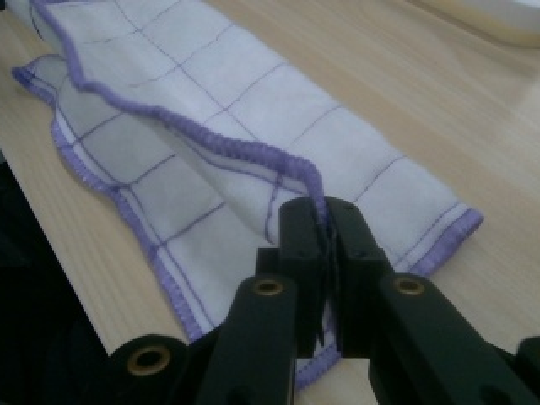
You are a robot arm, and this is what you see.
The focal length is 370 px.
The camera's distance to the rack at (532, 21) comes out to 209 millimeters.
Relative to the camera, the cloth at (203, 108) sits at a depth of 209 millimeters.
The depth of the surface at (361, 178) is 178 millimeters.
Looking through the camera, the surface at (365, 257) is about 74 millimeters away.
